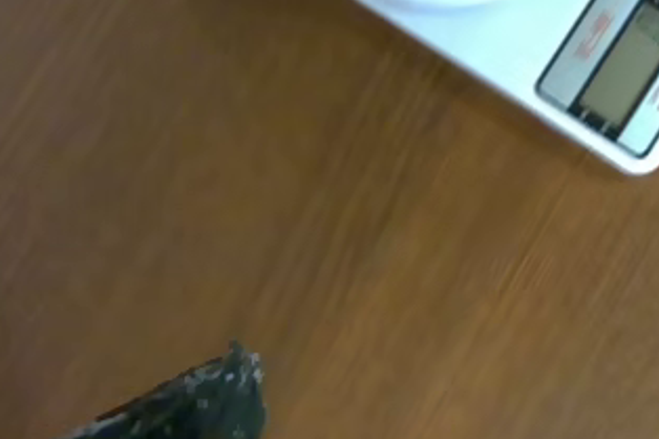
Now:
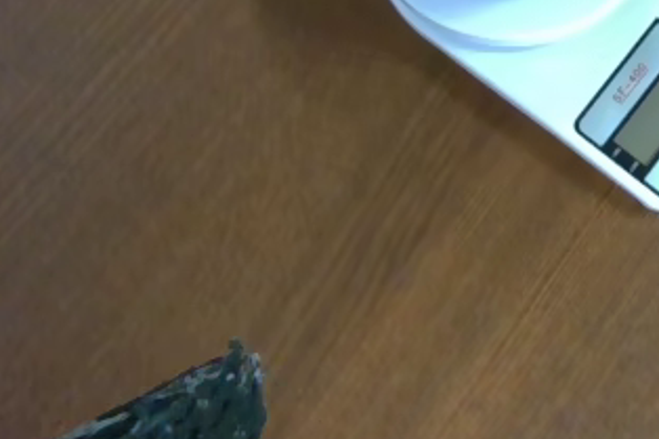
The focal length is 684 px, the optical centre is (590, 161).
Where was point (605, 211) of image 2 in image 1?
[579, 178]
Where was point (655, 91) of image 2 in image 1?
[622, 42]
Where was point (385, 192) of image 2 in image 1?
[344, 176]
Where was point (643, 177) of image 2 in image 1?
[616, 138]
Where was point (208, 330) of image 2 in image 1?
[179, 336]
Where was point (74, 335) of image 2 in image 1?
[45, 350]
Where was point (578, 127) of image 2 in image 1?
[539, 88]
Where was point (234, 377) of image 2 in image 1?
on the gripper
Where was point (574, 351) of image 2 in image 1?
[557, 330]
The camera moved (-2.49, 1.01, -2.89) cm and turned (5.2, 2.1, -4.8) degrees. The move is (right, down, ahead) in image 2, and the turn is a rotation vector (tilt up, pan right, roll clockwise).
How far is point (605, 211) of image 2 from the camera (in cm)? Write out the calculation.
Match in image 1: (579, 178)
Lens distortion: small
Without the rotation = (579, 178) rotated by (-5.2, -2.1, 4.8) degrees = (550, 238)
Parallax in x = 550 - 605 = -55 px
Pixels from centre = 550 - 590 = -40 px
Depth = (focal length * move right - pixels from centre * move ahead) / parallax = (684 * (-2.49) - (-40) * (-2.89)) / (-55) = (-1703.16 - 115.6) / (-55) = -1818.76 / (-55) = 33.1 cm
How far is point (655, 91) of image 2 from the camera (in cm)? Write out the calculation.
Match in image 1: (622, 42)
Lens distortion: small
Without the rotation = (622, 42) rotated by (-5.2, -2.1, 4.8) degrees = (604, 107)
Parallax in x = 604 - 655 = -51 px
Pixels from centre = 604 - 590 = 14 px
Depth = (focal length * move right - pixels from centre * move ahead) / parallax = (684 * (-2.49) - 14 * (-2.89)) / (-51) = (-1703.16 - (-40.46)) / (-51) = -1662.7 / (-51) = 32.6 cm
